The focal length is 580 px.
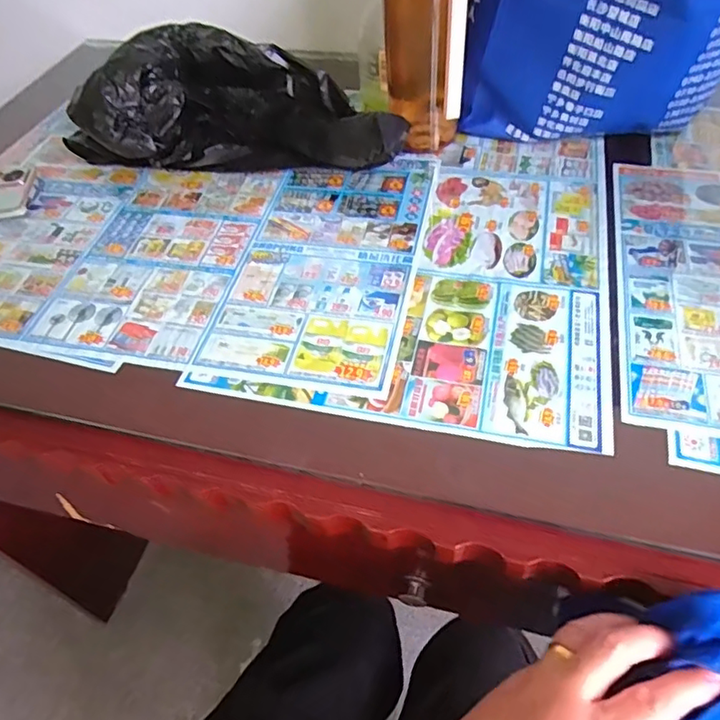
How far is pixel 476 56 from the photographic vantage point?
0.541 m

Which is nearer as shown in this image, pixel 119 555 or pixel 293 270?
pixel 293 270

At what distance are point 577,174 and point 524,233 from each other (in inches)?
4.08

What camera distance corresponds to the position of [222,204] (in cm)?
55.4

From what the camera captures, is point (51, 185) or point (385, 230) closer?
point (385, 230)

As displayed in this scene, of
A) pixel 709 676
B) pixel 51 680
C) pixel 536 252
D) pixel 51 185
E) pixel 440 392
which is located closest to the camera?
pixel 709 676

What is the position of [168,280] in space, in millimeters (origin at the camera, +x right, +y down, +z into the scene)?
(-162, -68, 490)

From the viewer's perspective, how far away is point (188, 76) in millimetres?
591

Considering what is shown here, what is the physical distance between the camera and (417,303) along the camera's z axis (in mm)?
450

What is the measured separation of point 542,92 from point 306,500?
42.3 cm

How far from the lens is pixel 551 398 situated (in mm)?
383

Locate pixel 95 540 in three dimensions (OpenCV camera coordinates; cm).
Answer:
(-45.1, 30.7, 98.6)

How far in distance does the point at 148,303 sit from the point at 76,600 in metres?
0.785

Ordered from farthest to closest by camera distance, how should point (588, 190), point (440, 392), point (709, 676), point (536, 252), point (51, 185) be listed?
point (51, 185) → point (588, 190) → point (536, 252) → point (440, 392) → point (709, 676)

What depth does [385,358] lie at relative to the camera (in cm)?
41.6

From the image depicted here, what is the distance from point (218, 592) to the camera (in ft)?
3.291

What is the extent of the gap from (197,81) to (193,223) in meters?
0.174

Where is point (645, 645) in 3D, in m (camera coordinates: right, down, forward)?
(0.139, 0.139, 0.281)

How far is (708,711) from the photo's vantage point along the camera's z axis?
10.73 inches

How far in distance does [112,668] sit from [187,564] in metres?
0.201

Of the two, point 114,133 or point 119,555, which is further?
point 119,555

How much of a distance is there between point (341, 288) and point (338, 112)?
215 millimetres

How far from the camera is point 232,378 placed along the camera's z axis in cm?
41.4
